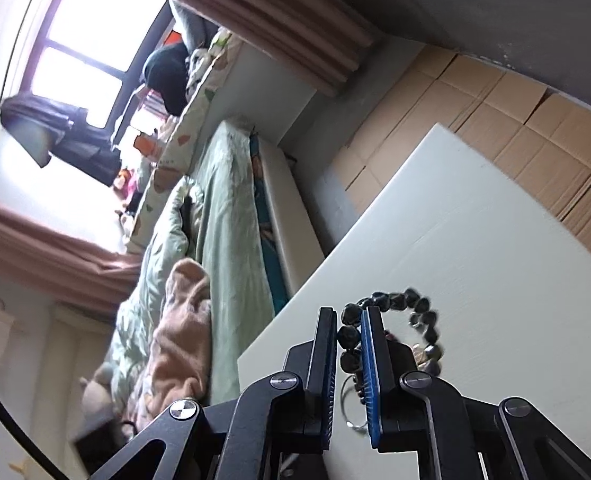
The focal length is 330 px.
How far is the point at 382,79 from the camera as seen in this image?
1276 mm

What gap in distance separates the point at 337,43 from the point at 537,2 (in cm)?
113.7

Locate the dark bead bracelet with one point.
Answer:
(397, 313)

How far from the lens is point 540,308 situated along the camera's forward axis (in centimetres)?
15.5

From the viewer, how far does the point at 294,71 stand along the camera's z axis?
1.38 m

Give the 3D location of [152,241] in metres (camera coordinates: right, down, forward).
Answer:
(-0.527, 0.005, 1.121)

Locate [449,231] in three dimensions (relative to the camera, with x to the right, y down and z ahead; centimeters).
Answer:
(12.2, -0.7, 23.9)

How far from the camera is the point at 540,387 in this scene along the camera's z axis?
0.450ft

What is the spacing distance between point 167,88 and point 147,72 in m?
0.19

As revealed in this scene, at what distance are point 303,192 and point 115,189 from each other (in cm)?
183.9

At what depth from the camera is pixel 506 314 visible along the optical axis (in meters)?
0.18

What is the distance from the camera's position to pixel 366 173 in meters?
1.14

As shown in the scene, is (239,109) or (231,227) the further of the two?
(239,109)

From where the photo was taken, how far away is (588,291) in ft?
0.42

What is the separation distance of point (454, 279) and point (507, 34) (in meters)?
0.71

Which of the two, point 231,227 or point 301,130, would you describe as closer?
point 231,227

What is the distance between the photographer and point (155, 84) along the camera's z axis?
1.70 meters

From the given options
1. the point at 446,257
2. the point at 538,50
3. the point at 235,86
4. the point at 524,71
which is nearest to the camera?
the point at 446,257
